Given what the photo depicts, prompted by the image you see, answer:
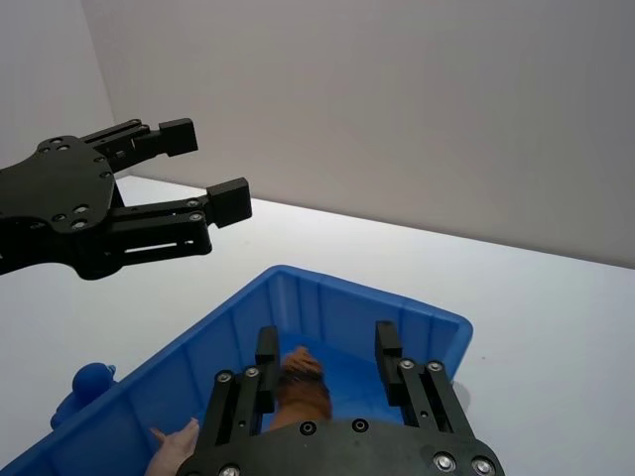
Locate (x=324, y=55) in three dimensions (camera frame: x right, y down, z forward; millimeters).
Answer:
(12, -251, 531)

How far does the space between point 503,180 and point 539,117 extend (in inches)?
3.24

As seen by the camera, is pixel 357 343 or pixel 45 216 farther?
pixel 357 343

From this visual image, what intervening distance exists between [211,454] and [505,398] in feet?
0.908

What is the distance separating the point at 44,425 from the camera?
1.006ft

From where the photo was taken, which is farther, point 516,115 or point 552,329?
point 516,115

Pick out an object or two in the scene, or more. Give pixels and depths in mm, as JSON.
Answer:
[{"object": "round blue doll", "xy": [88, 382], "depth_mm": 292}]

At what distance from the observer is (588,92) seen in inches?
15.77

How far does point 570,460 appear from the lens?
25.6 centimetres

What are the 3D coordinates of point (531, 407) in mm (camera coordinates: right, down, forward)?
(163, 128, 293)

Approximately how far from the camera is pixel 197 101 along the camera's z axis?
2.245 ft

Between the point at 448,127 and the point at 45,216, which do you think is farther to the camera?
the point at 448,127

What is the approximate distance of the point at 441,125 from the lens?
0.493 m

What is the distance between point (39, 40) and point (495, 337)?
32.49 inches

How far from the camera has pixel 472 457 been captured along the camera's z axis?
0.313 feet

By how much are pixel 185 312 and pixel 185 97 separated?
0.439 m

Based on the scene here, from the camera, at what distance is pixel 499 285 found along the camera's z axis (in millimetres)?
432

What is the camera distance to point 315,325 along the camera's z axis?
14.06 inches
